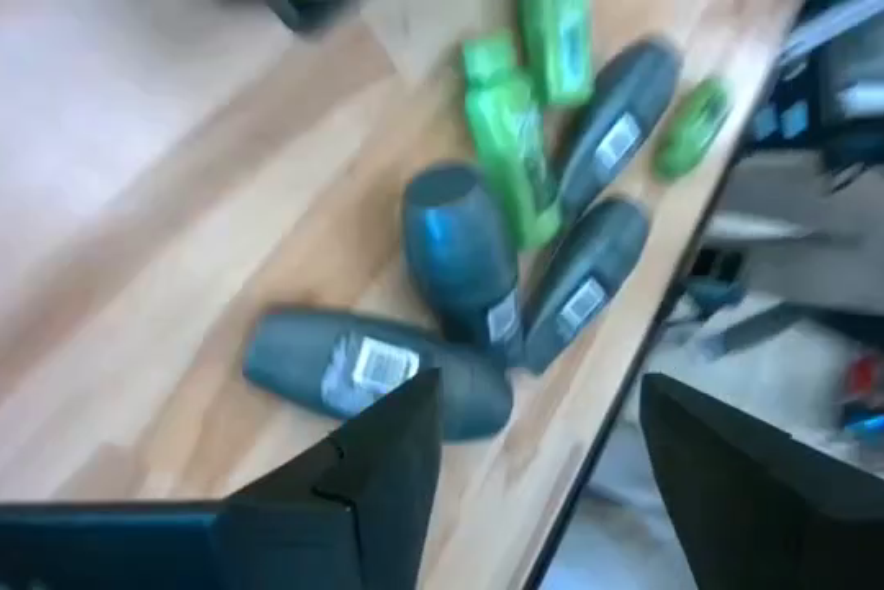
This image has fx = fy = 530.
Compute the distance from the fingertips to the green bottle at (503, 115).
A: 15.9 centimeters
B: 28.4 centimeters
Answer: A
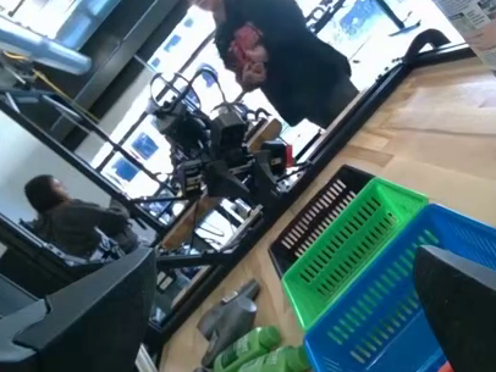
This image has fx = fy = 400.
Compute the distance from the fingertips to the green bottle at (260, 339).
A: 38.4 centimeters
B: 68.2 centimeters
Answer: A
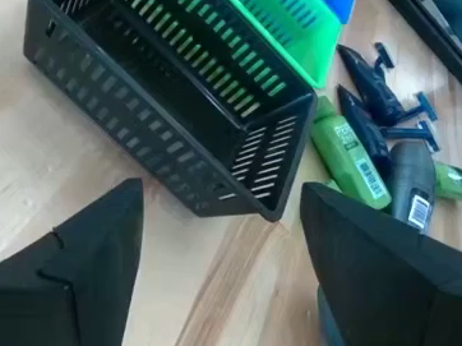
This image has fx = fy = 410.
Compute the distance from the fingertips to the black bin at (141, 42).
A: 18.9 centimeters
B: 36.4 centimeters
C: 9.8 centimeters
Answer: A
